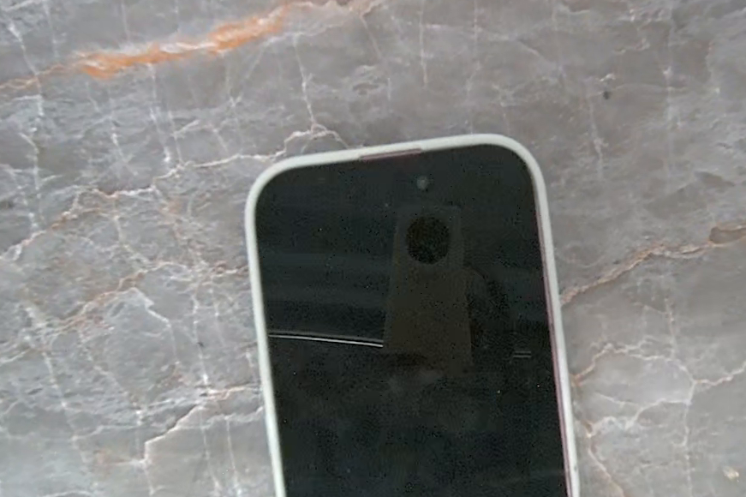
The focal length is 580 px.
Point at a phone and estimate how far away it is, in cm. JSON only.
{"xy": [400, 240], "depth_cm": 14.4}
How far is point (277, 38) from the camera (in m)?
0.15
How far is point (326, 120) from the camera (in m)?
0.15
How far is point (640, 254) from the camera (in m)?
0.16
